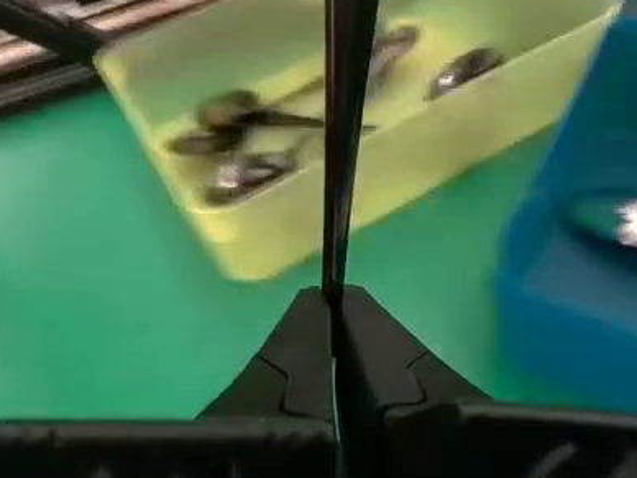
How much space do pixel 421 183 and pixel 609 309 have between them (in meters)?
0.11

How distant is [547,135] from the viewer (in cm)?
34.0

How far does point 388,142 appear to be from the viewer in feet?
0.92

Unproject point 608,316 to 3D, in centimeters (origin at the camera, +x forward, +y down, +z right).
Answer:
(25.5, 3.5, 13.0)

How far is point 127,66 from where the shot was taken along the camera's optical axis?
13.88 inches

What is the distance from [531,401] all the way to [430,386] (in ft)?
0.63

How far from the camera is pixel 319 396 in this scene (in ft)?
0.21

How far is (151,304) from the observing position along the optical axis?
0.28m

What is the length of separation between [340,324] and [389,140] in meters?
0.20

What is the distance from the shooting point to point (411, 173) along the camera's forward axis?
0.996ft

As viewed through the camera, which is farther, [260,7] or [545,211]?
[260,7]

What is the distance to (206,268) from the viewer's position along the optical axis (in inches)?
11.70

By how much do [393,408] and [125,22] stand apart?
514 millimetres

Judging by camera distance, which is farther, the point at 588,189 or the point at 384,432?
the point at 588,189

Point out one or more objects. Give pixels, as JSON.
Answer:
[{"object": "dark-handled spoon", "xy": [343, 89]}]

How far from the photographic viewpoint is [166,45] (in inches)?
14.29

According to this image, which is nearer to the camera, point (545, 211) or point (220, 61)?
point (545, 211)

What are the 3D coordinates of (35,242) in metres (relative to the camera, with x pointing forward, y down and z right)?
(0.327, 0.002, -0.184)
